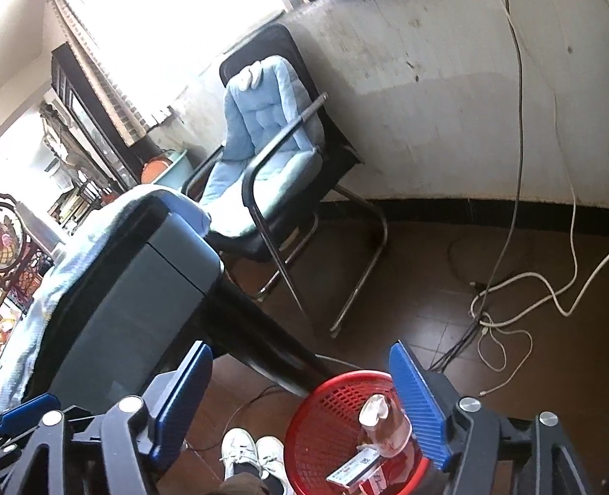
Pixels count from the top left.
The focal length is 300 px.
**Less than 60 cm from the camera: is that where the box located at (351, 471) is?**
Yes.

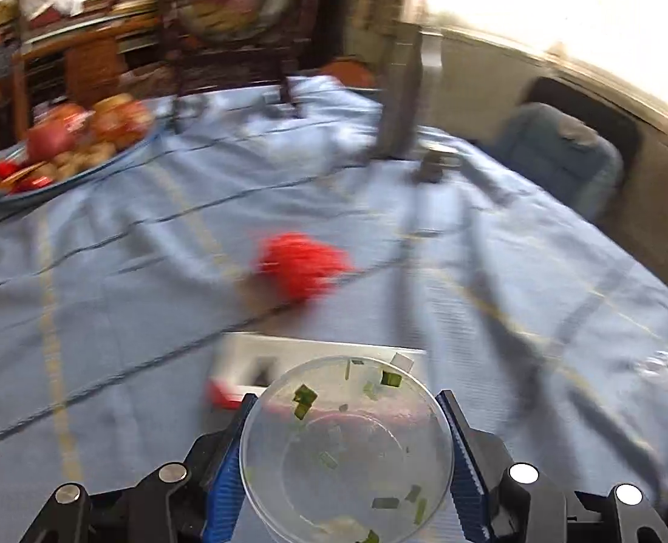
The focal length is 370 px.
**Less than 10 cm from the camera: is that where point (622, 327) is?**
No.

